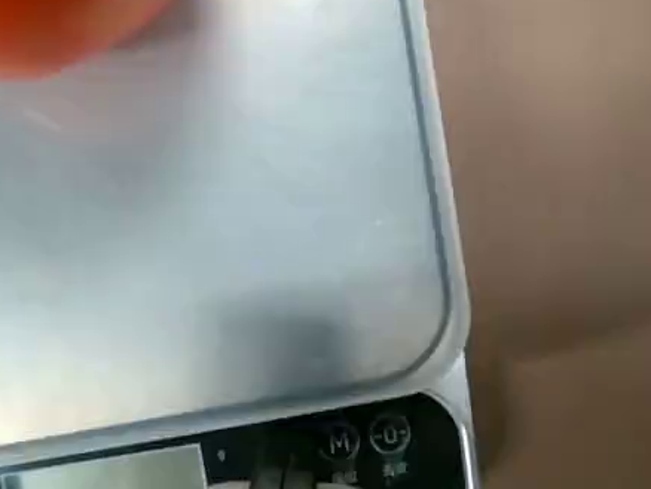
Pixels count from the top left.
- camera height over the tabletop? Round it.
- approx. 18 centimeters
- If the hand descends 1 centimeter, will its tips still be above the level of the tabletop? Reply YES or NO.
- YES
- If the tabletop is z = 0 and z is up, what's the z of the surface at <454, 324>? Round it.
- approx. 4 centimeters
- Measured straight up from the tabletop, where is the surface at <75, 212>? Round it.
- approx. 4 centimeters
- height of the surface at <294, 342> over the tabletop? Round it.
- approx. 4 centimeters
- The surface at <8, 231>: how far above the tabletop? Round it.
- approx. 4 centimeters
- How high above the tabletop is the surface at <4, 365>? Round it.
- approx. 4 centimeters
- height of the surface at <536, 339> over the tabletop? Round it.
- approx. 0 centimeters
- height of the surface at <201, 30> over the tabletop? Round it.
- approx. 4 centimeters
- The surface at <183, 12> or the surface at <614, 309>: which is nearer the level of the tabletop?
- the surface at <614, 309>
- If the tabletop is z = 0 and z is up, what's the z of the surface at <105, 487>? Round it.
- approx. 2 centimeters
